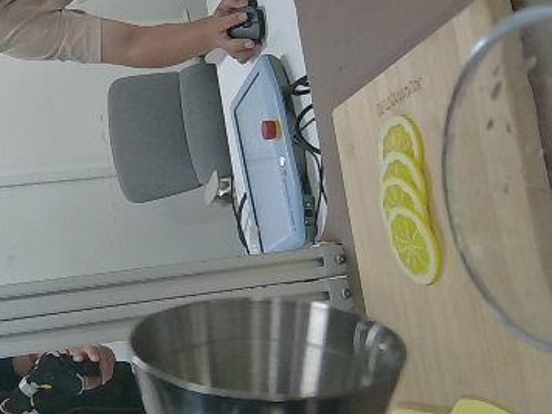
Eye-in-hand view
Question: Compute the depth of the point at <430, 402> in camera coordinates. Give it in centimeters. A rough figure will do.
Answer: 55

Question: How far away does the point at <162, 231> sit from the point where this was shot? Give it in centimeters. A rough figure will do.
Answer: 265

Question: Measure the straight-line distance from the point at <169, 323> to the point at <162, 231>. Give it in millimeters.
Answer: 2463

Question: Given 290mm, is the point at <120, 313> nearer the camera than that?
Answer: Nope.

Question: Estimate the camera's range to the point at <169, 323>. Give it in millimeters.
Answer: 222

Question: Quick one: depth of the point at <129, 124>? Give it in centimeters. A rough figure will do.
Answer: 232

